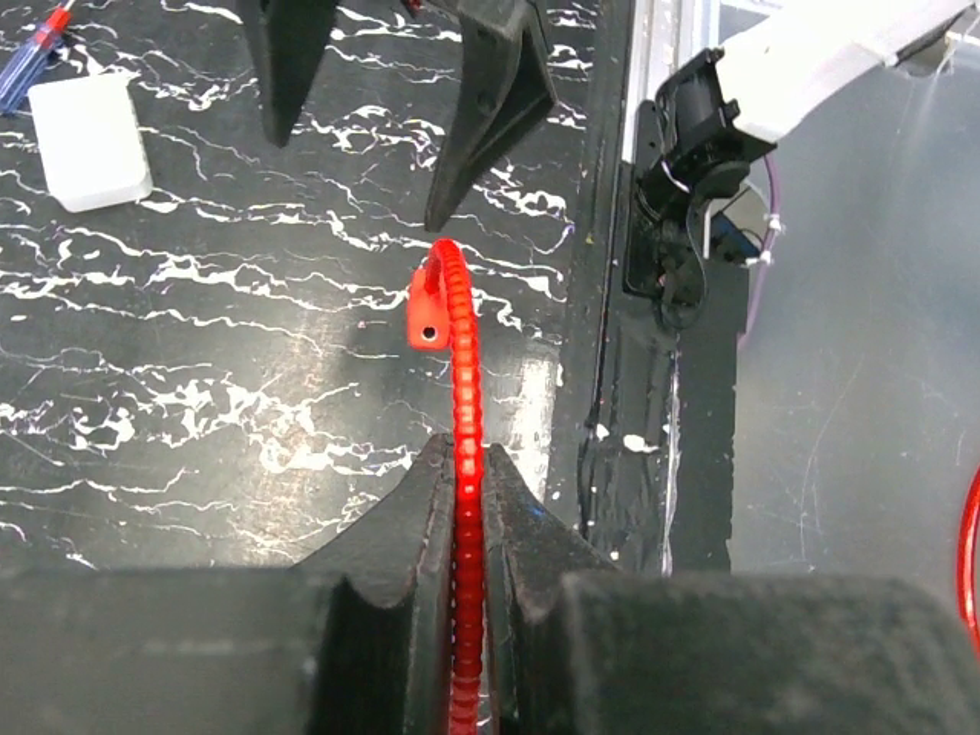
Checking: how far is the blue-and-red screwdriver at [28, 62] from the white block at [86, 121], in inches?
3.2
